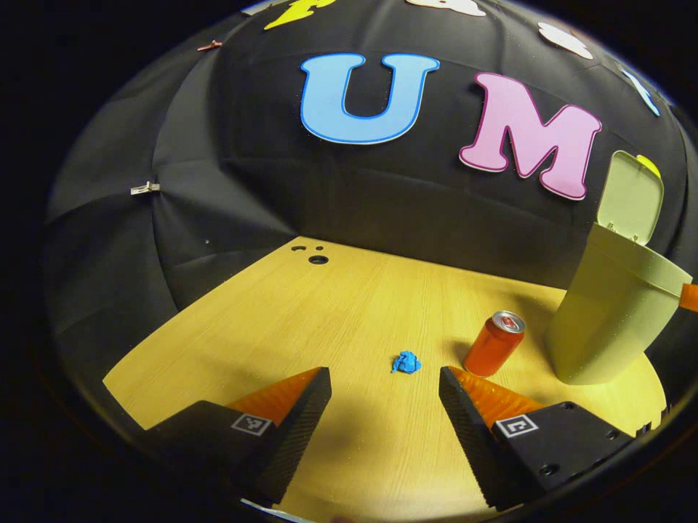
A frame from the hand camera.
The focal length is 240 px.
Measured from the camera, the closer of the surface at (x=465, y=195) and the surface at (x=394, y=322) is the surface at (x=394, y=322).
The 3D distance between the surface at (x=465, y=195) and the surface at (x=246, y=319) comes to 56.2 cm.
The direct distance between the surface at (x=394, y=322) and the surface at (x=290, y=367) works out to 20.9 cm.
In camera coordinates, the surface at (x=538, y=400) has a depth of 20.6 cm.
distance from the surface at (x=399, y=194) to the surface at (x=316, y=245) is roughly 31.6 cm
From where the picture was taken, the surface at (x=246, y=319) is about 38.5 cm away.
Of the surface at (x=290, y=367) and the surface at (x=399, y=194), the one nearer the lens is the surface at (x=290, y=367).
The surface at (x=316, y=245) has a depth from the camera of 72.2 cm.
